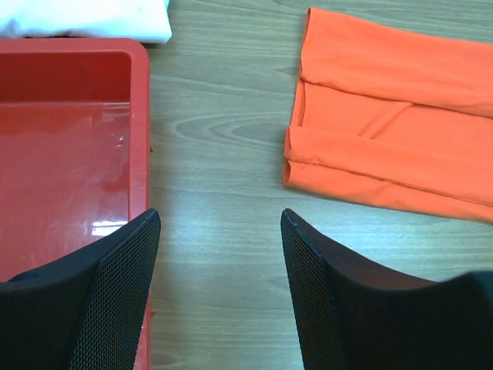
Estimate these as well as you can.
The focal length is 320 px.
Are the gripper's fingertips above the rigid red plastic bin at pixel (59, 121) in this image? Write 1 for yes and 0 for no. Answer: 0
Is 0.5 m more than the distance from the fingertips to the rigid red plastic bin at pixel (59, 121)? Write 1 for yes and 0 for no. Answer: 1
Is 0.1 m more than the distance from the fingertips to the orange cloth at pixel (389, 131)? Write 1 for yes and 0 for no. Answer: 0
